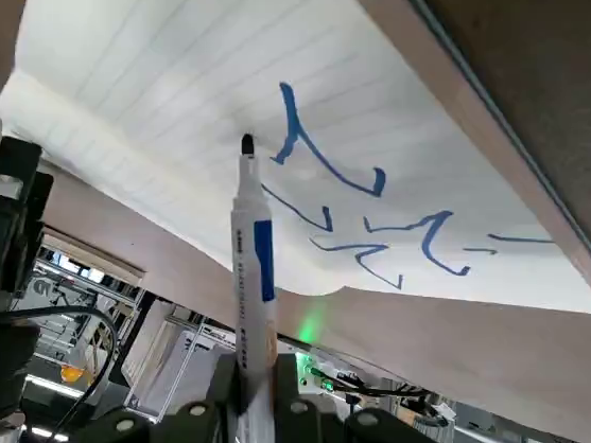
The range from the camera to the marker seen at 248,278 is 0.13 meters.
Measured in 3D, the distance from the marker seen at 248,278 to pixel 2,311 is 0.21 meters.
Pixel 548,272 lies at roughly 0.15 meters from the camera.
